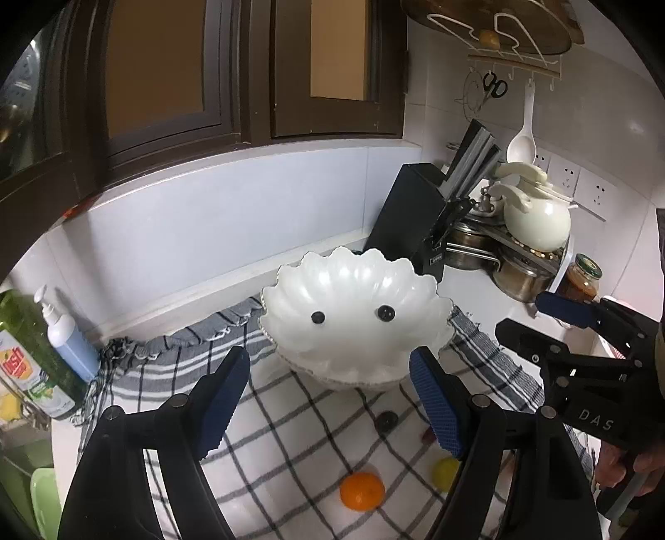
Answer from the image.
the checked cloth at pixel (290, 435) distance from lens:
10.4 inches
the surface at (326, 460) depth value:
9.4 inches
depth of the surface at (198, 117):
14.1 inches
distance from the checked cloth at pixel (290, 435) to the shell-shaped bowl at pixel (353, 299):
10.0 inches
